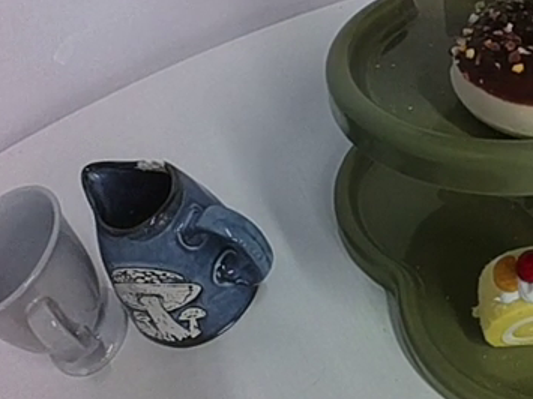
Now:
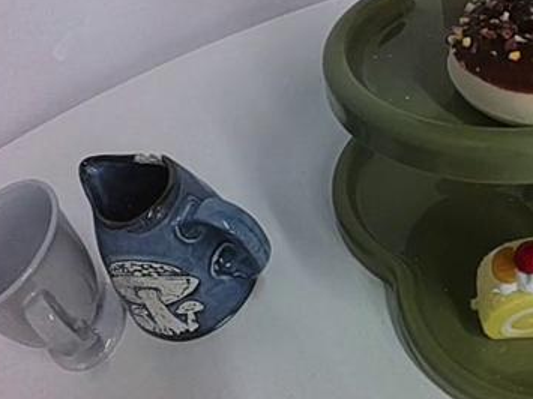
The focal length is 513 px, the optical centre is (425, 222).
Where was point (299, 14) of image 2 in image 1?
[301, 19]
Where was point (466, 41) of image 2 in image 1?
[469, 52]
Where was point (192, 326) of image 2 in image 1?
[195, 332]
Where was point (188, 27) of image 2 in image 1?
[190, 32]
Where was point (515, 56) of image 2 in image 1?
[519, 68]
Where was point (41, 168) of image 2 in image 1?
[42, 174]
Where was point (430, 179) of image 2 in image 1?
[431, 186]
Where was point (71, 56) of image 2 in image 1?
[72, 60]
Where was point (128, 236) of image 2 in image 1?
[130, 243]
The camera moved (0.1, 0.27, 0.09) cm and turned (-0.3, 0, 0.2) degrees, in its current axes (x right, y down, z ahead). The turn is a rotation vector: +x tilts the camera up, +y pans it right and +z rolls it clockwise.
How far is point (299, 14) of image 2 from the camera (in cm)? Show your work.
Match in image 1: (301, 19)
Lens distortion: too large to triangulate
Depth by eye ≈ 49.4 cm
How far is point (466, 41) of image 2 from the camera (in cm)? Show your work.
Match in image 1: (469, 52)
Lens distortion: too large to triangulate
Depth by eye ≈ 16.3 cm
